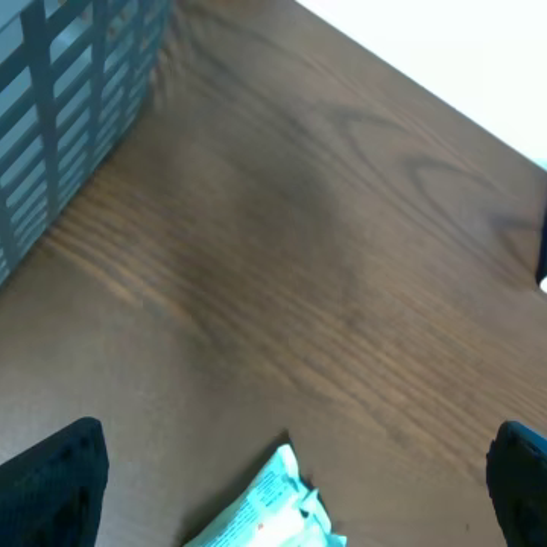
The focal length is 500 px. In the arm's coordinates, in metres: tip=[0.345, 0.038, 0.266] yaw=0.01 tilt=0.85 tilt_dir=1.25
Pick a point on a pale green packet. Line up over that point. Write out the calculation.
Pale green packet: pixel (277, 517)
Where the gripper would land: (148, 443)
Gap right in the picture ≈ 0.086 m
Gap up in the picture ≈ -0.046 m
Picture right, in the arm's axes = (cos(yaw), sin(yaw)) = (cos(0.01), sin(0.01)) = (1.000, 0.010)
Picture up, in the arm's axes = (-sin(yaw), cos(yaw)) = (-0.010, 1.000)
Move = gap right × picture right + gap up × picture up = 0.086 × (1.000, 0.010) + (-0.046) × (-0.010, 1.000) = (0.086, -0.045) m
Goal = tip + move = (0.345, 0.038) + (0.086, -0.045) = (0.431, -0.007) m
Distance to move = √(0.086² + (-0.045)²) = 0.097 m
Already lined up (within 0.02 m)? 0.097 ≥ 0.02, so no
